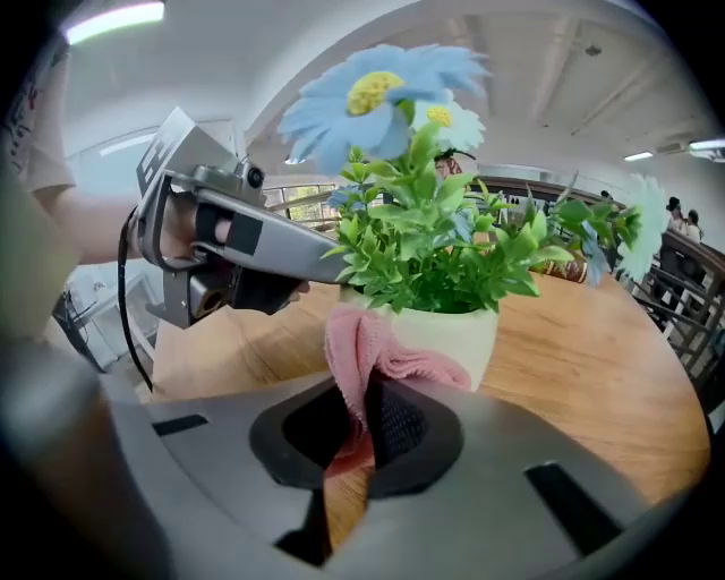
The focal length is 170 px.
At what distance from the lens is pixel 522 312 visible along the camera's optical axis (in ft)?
0.567

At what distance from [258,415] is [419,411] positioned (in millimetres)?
62

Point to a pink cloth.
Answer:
[364,351]

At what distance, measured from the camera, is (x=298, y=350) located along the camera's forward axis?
0.174 metres

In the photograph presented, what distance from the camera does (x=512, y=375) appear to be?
0.109 metres

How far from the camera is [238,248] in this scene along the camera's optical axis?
7.6 centimetres

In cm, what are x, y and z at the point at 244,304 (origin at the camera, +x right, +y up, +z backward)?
(-9.0, -1.5, -11.5)

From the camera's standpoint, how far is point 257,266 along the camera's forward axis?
0.085 m

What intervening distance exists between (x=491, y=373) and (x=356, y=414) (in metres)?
0.117

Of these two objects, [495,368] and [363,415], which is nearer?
[363,415]

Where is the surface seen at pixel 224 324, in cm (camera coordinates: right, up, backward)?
(-21.2, -6.1, -21.8)

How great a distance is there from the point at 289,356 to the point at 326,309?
0.081m

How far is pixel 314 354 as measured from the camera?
168mm

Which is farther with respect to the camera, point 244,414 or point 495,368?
point 495,368

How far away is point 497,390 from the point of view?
10.3 cm

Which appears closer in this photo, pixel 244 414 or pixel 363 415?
pixel 244 414

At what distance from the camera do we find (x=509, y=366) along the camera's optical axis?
11.8 centimetres

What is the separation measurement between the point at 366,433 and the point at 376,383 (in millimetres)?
42
